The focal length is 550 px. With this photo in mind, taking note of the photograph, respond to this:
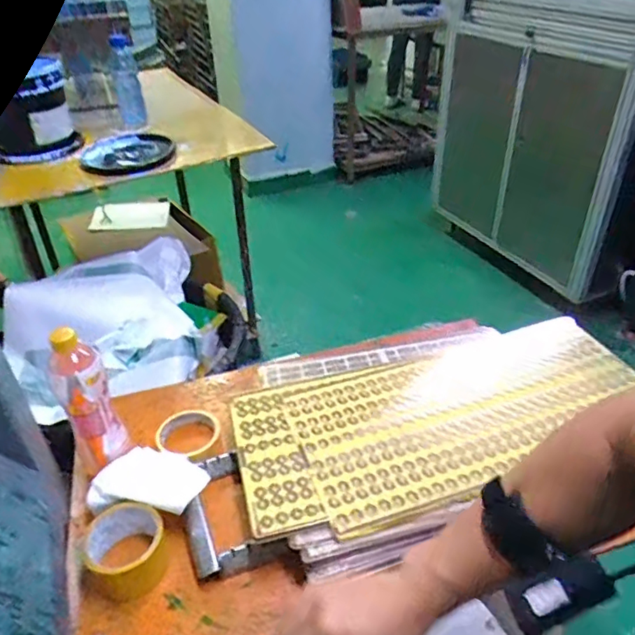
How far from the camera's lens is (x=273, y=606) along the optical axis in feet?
2.038

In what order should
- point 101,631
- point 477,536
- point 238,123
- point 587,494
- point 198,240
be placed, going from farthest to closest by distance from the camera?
point 198,240, point 238,123, point 101,631, point 477,536, point 587,494

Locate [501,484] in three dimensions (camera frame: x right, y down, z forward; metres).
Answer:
(0.150, 0.137, 0.451)

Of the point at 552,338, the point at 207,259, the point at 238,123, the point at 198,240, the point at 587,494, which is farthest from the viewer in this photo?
the point at 198,240

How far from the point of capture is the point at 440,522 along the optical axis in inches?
25.20

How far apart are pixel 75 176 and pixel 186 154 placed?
26.0cm

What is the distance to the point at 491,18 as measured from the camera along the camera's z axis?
2.209 metres

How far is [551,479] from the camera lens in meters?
0.396

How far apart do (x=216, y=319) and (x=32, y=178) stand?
0.535 meters

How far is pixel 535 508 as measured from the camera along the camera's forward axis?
1.334 ft

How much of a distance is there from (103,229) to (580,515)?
2.179 meters

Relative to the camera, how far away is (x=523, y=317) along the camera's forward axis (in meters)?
2.575

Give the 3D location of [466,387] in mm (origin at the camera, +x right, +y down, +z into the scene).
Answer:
(222, 104, 820)

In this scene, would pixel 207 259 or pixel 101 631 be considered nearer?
pixel 101 631

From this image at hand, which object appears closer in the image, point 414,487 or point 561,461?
point 561,461

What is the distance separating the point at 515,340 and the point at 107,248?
1.848m

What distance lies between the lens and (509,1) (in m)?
1.957

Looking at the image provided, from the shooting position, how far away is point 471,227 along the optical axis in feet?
8.867

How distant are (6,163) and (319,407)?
1000 millimetres

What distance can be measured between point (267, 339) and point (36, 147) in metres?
1.026

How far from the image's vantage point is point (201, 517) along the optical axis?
2.282 feet

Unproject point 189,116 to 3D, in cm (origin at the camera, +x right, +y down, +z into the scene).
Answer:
(-36.0, -56.3, 154.2)

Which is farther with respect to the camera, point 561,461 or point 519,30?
point 519,30
